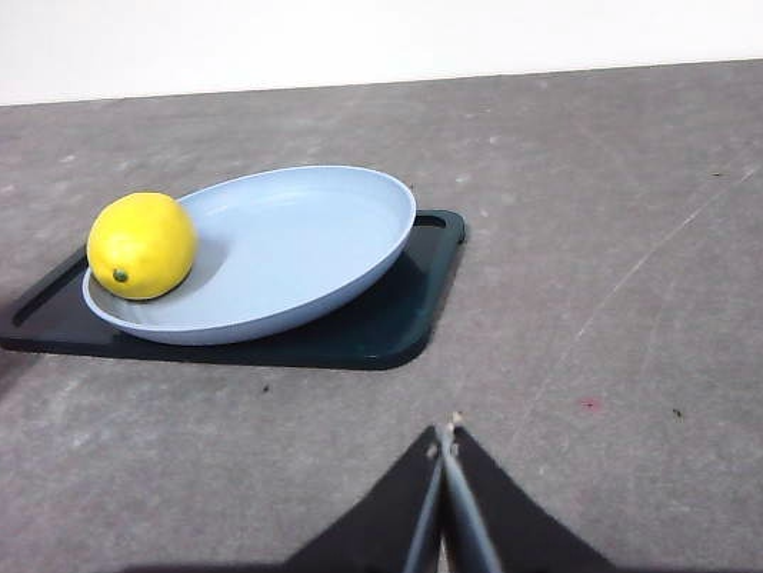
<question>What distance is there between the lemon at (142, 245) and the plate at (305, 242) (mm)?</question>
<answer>100</answer>
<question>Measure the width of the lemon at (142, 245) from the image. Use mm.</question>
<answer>62</answer>
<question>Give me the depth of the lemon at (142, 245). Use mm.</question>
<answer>360</answer>
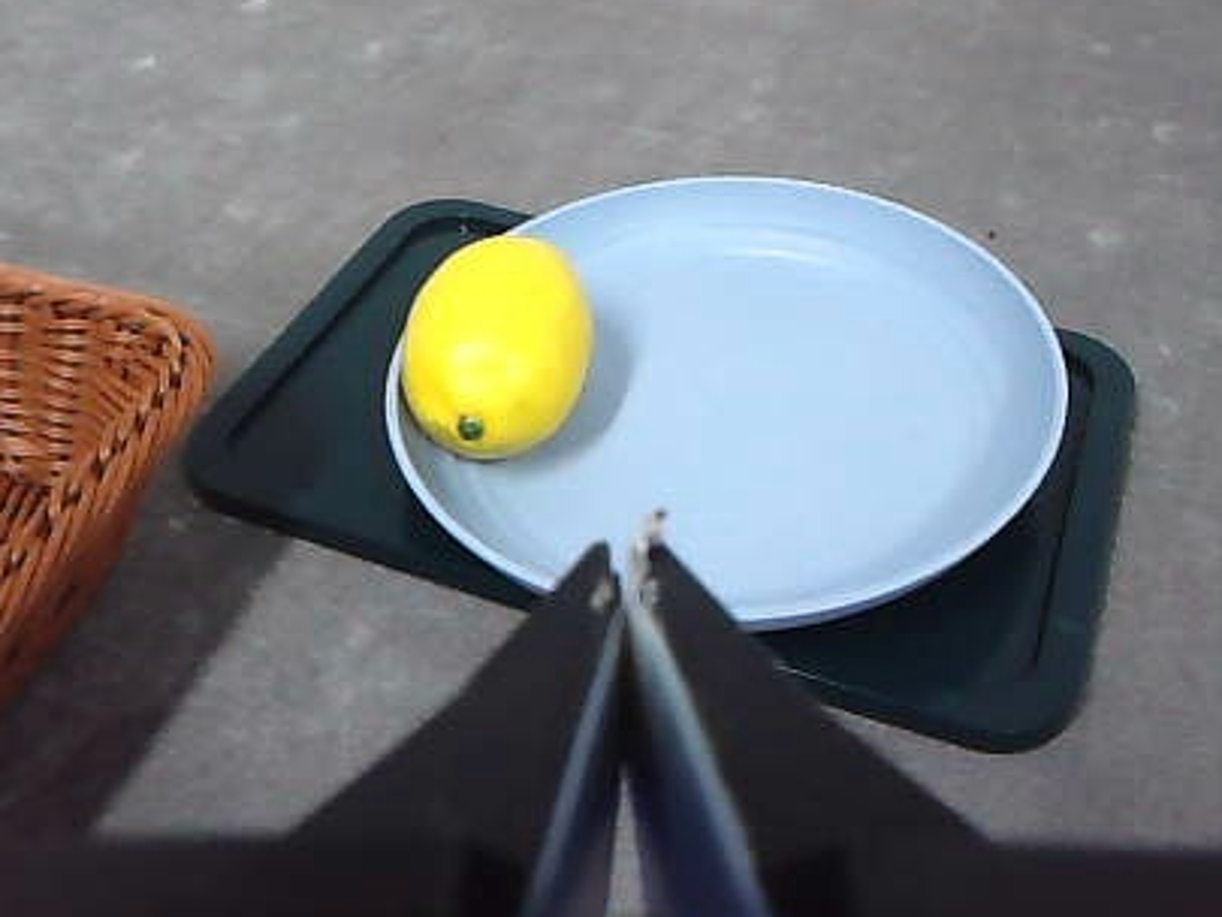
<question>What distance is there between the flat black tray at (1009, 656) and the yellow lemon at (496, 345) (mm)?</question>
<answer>158</answer>
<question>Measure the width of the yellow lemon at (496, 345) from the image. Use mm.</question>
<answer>55</answer>
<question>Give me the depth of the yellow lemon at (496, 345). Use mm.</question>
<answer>376</answer>
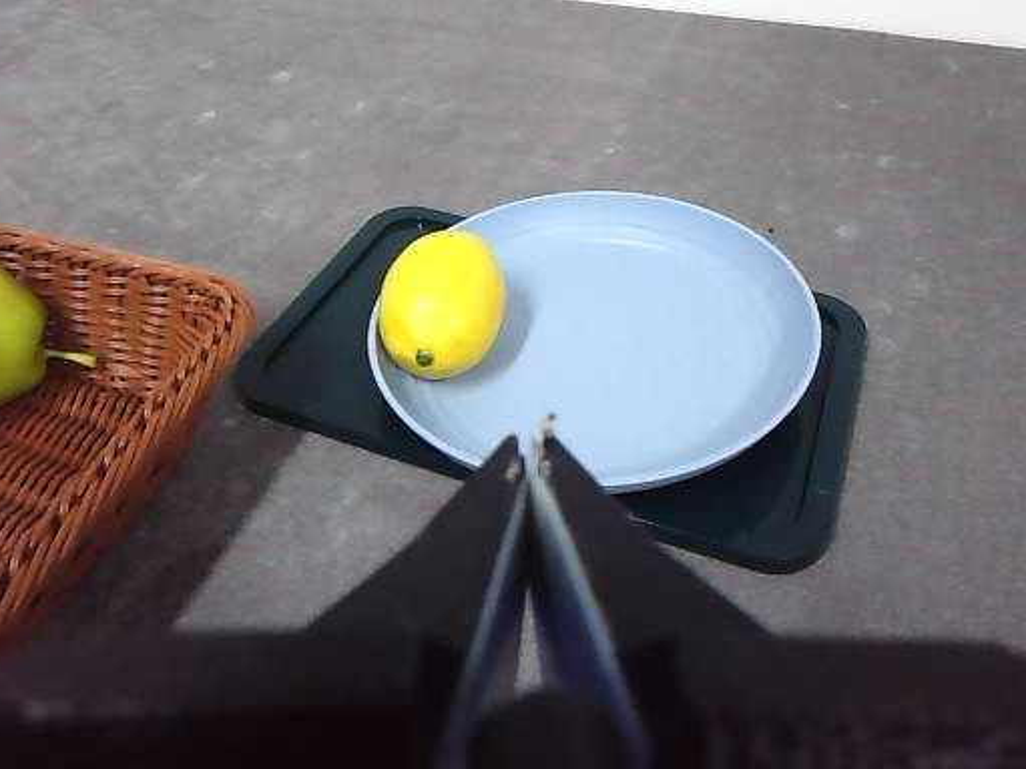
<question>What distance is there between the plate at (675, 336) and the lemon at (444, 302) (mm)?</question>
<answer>113</answer>
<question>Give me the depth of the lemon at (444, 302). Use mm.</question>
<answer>377</answer>
